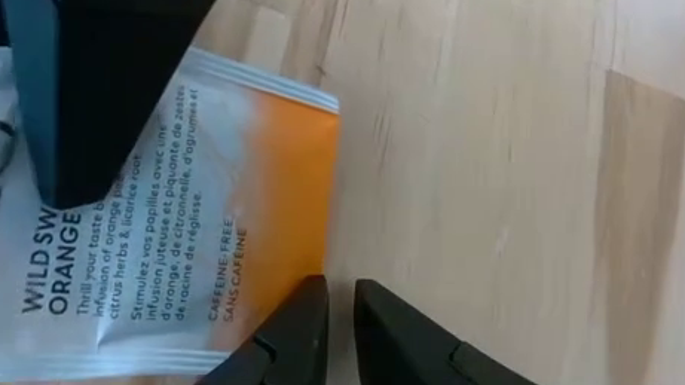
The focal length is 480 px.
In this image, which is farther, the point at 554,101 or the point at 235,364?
the point at 554,101

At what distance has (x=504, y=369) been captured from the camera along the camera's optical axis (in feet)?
0.220

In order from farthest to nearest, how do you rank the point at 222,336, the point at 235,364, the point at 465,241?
the point at 465,241 → the point at 222,336 → the point at 235,364

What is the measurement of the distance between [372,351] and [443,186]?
0.131ft

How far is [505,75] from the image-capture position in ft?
0.390

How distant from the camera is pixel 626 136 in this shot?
4.90 inches

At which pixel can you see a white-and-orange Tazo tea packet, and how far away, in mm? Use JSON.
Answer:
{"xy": [167, 186], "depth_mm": 82}

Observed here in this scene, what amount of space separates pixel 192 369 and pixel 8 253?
0.116 ft

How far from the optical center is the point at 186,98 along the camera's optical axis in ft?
0.280

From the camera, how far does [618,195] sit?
12.0 cm

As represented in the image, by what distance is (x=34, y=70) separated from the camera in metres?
0.062

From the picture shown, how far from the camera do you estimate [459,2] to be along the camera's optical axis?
4.72 inches

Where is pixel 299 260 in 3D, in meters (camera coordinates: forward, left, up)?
(0.093, 0.009, -0.013)

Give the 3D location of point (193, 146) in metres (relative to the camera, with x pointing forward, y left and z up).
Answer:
(0.085, 0.027, 0.008)

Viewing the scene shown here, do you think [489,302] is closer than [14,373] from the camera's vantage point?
No

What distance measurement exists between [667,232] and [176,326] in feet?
0.379

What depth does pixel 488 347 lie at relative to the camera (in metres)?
0.102

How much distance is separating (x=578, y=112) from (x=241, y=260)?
0.089 m
